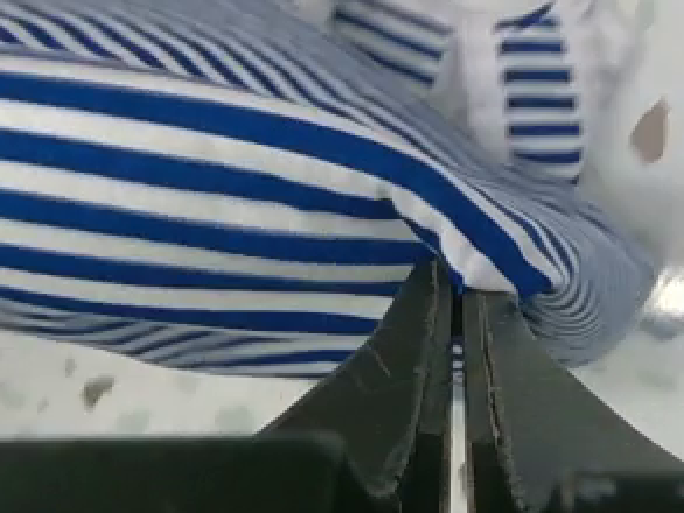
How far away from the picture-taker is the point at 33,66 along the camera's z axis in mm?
169

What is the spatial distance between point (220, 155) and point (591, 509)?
0.440 ft

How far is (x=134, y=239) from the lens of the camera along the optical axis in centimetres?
17.0

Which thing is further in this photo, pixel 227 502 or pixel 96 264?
pixel 96 264

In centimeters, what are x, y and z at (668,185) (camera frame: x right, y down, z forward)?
(11.2, -2.4, 30.3)

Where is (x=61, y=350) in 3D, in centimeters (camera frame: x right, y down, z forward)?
(-12.3, 4.1, 43.3)

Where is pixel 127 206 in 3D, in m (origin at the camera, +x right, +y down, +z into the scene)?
(-0.037, -0.009, 0.167)

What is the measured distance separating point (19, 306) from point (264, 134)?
0.06 metres

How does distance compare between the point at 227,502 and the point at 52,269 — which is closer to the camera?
the point at 227,502

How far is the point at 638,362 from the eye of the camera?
319 mm

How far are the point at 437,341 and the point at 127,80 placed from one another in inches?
3.38

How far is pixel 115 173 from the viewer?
16.6 cm

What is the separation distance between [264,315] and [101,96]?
49 millimetres

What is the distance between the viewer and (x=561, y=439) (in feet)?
0.26

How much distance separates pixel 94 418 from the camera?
432 mm

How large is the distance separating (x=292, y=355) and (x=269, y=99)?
0.165 ft

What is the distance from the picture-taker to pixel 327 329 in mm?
174

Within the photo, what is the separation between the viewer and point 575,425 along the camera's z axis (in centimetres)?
8.2

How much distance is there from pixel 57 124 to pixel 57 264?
0.03m

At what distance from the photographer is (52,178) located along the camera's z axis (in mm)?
169
